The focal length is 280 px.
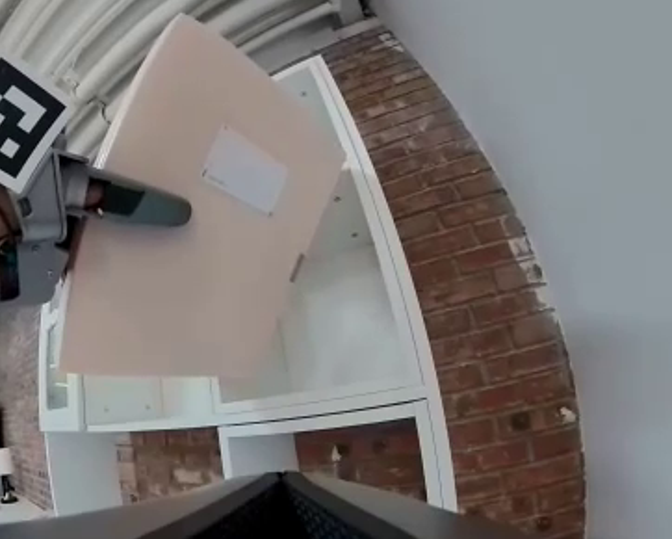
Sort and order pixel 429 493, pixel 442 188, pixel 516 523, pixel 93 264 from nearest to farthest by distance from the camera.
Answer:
1. pixel 93 264
2. pixel 429 493
3. pixel 516 523
4. pixel 442 188

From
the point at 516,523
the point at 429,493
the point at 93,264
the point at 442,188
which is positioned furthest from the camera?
the point at 442,188

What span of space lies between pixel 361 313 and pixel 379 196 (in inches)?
10.59

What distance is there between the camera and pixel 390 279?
1.118 feet

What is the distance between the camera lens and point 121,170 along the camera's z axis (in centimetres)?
17.9

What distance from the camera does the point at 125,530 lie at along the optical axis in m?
0.038

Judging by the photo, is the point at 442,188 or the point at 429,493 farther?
the point at 442,188

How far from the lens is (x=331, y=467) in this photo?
53.4cm

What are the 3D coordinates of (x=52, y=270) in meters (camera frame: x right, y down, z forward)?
(-0.201, -0.012, 0.144)

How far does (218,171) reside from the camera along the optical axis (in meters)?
0.248

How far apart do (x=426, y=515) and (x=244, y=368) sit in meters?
0.304

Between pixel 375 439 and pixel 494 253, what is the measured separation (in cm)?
49.0

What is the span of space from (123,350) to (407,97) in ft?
3.209

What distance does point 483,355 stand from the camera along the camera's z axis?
548 millimetres

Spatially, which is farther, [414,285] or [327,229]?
[414,285]

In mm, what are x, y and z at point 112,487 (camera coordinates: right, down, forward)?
(-715, 678, 541)

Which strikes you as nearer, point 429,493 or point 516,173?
point 429,493

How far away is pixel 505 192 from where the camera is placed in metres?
0.662

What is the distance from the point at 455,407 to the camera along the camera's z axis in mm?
523

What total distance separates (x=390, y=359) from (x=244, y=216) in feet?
1.292

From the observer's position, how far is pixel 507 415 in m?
0.491

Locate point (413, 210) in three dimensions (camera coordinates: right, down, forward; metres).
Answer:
(0.189, -0.146, 0.706)

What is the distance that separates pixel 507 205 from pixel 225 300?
0.670 metres
